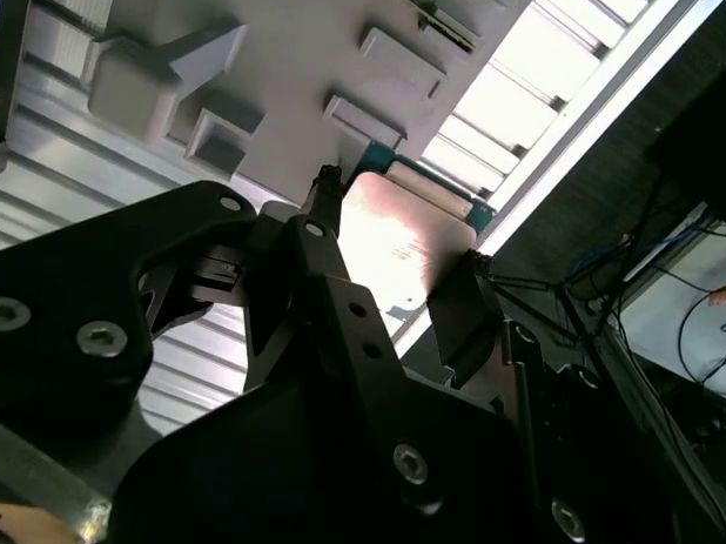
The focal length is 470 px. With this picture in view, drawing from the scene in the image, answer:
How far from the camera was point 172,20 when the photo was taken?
0.288m

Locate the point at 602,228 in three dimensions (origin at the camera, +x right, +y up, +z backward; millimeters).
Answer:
(687, 125, -1333)

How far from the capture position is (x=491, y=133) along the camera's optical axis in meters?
0.331

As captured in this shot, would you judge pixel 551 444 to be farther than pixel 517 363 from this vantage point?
No

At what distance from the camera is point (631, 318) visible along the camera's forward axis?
1328mm

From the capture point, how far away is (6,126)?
12.52 inches

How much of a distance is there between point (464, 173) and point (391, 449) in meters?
0.312

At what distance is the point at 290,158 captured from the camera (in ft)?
1.109

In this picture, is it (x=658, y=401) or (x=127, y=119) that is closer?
(x=127, y=119)

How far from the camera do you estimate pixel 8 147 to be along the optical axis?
33.8cm

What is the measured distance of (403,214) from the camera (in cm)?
13.8

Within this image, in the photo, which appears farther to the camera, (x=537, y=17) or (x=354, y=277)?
(x=537, y=17)

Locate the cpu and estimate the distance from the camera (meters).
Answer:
(398, 249), 0.145 meters

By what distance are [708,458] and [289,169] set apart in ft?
7.096

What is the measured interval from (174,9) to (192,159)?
0.299 feet

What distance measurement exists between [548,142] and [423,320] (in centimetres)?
18.3

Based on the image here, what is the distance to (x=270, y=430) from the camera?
6.7 centimetres

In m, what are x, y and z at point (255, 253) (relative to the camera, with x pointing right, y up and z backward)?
(-0.024, 0.004, -0.103)
